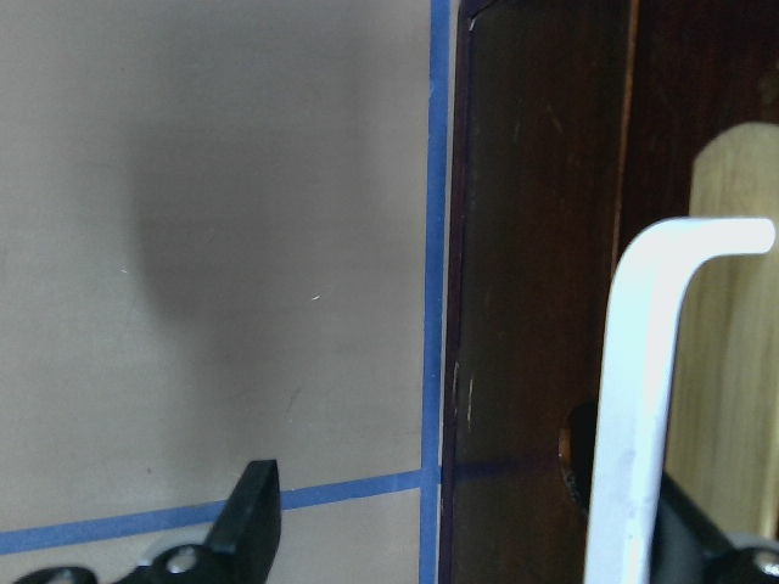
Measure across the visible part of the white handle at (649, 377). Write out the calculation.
Physical size ≈ 7.7 cm
Edge pixels: (586, 549), (708, 219)
Apparent size = √((708 − 586)² + (549 − 219)²) = 352 px
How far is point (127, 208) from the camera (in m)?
0.229
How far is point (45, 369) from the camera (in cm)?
22.8
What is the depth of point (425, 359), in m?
0.278
